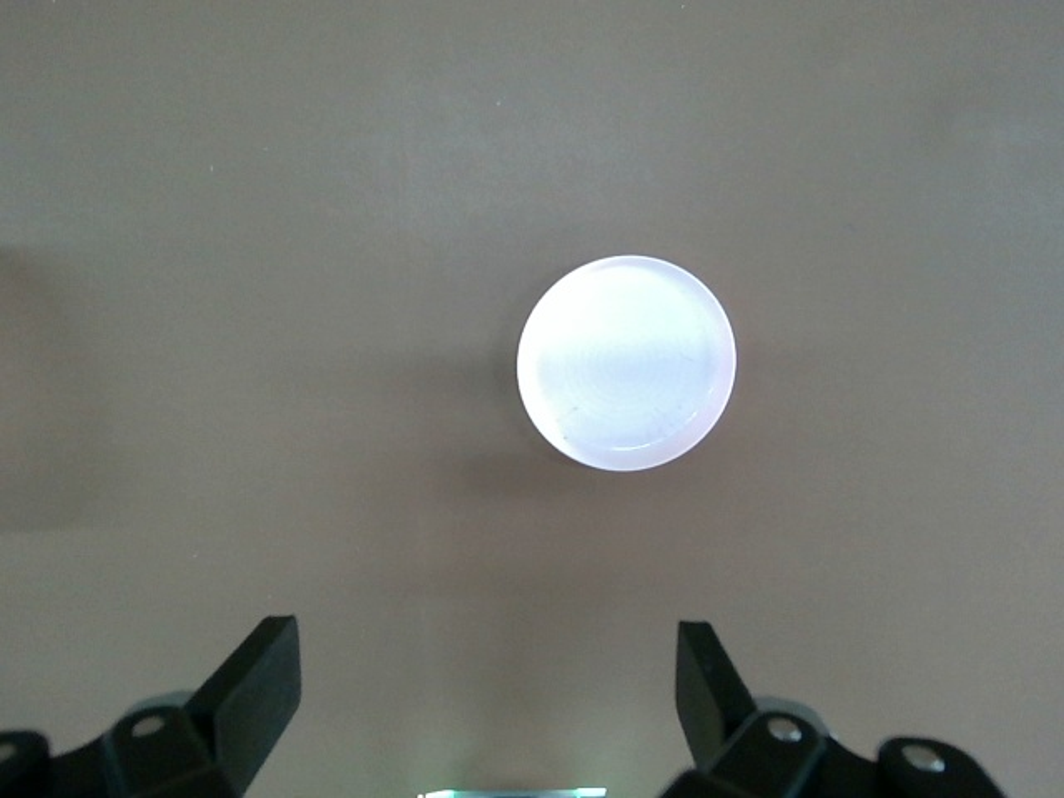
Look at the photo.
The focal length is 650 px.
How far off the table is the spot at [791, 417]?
0.0 centimetres.
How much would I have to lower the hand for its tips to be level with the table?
40.9 centimetres.
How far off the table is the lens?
55.5 centimetres.
